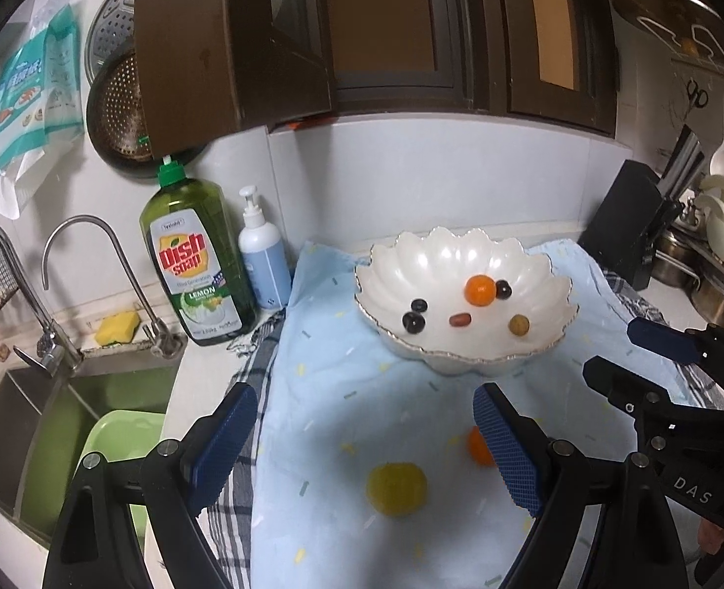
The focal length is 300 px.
By my estimate, the faucet @ [123, 258] is 0.313 meters from the camera.
The range from the camera to the green dish soap bottle @ [194, 259] is 0.320 meters.
From the viewpoint of this photo, the yellow-green citrus @ [397, 488] is 0.189 meters away.
